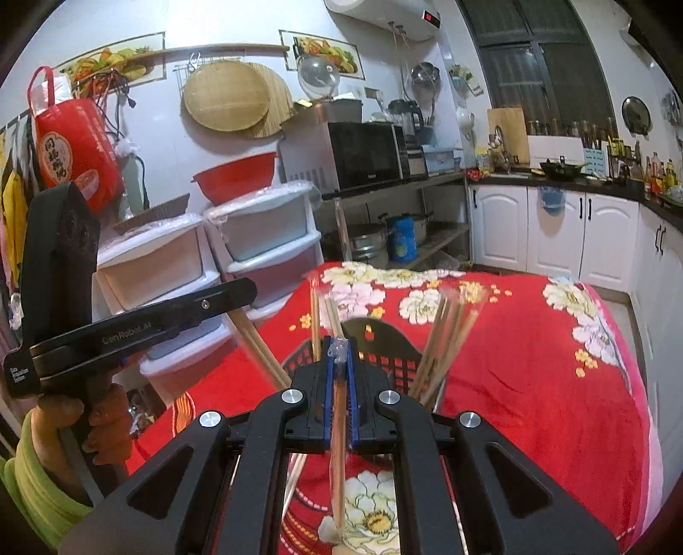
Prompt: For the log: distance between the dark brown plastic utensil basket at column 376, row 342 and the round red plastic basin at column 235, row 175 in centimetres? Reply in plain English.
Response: About 64.0 cm, straight-line.

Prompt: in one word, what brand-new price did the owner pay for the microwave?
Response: unknown

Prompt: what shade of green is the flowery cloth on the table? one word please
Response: red

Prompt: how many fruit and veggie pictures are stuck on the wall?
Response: two of them

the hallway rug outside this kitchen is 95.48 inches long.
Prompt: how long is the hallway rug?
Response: the hallway rug is 95.48 inches long.

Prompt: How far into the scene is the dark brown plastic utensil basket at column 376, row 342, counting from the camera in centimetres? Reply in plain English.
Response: Approximately 26.6 cm.

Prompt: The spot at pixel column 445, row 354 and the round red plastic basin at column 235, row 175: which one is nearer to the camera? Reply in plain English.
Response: The spot at pixel column 445, row 354 is the nearer one.

